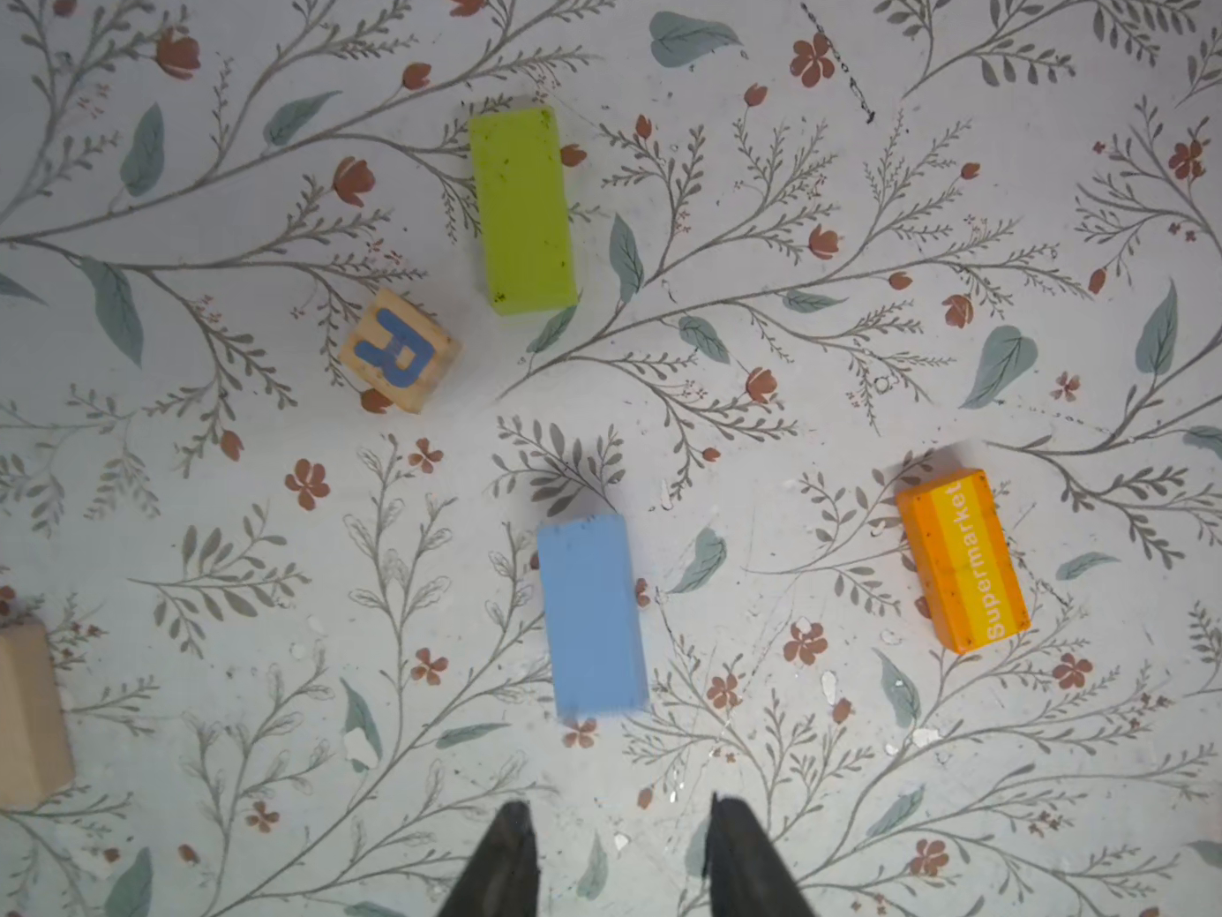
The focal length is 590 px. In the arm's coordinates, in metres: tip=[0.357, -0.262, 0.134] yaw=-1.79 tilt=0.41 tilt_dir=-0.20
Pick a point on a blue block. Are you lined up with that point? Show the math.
Blue block: at (592, 612)
Where the gripper would land: (625, 641)
Gap right in the image ~ -0.011 m
Gap up in the image ~ 0.009 m
Image right, in the arm's axes = (cos(yaw), sin(yaw)) = (cos(-1.79), sin(-1.79)) = (-0.217, -0.976)
Image up, in the arm's axes = (-sin(yaw), cos(yaw)) = (0.976, -0.217)
Move = gap right * image right + gap up * image up = -0.011 * (-0.217, -0.976) + 0.009 * (0.976, -0.217) = (0.011, 0.009) m
New position = tip + move = (0.357, -0.262) + (0.011, 0.009) = (0.368, -0.253) m
Length of the move = sqrt(0.011**2 + 0.009**2) = 0.014 m
Lined up (within 0.02 m)? 0.014 < 0.02, so yes
